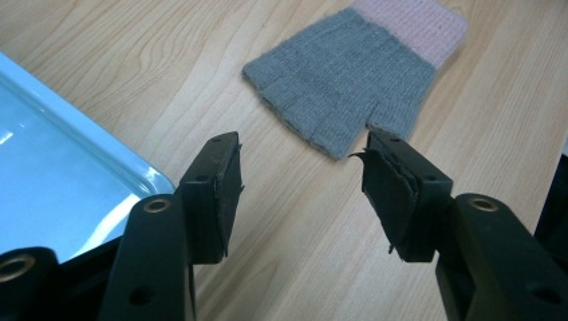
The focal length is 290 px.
Q: Tell me how far into the scene the grey fabric at (x=339, y=79) sits, measured from the camera. I need it in centimeters. Digits only.
A: 20.9
Q: Measured side to side, is the grey fabric at (x=339, y=79) larger than 30 cm?
A: no
